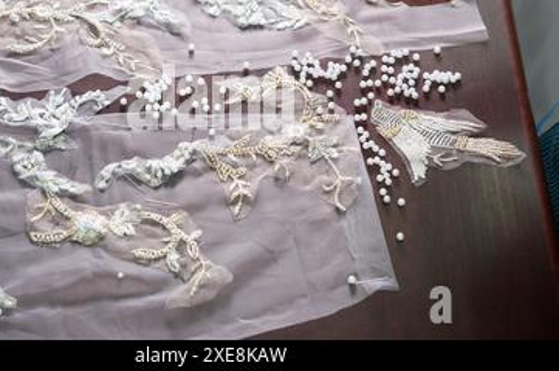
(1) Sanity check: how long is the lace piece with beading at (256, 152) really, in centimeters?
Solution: 26.8
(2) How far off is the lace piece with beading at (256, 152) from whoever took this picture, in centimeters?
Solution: 119.1
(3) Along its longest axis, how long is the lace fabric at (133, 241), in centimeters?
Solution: 21.1
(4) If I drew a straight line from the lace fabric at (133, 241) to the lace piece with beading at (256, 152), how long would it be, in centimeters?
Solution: 15.6
